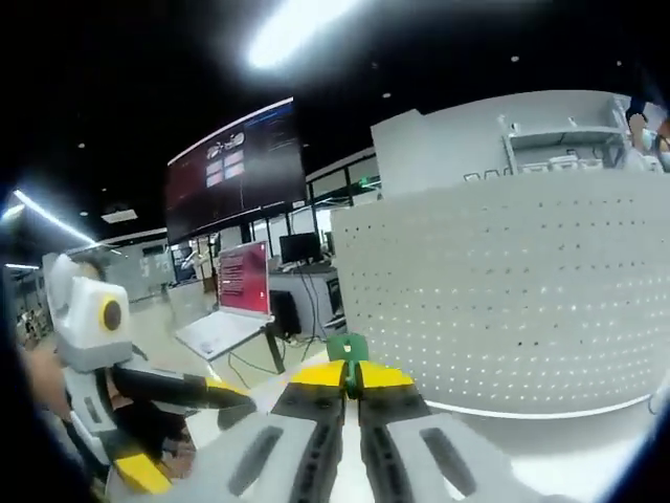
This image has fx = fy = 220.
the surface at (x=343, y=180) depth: 412 cm
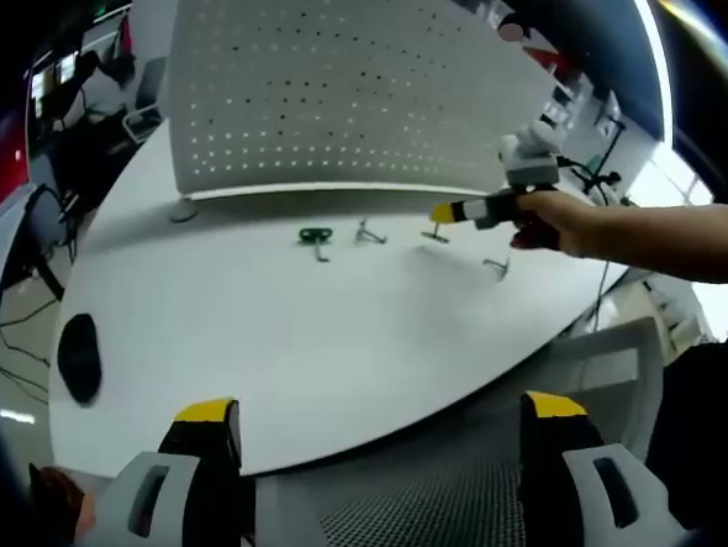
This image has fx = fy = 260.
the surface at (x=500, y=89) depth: 36 cm
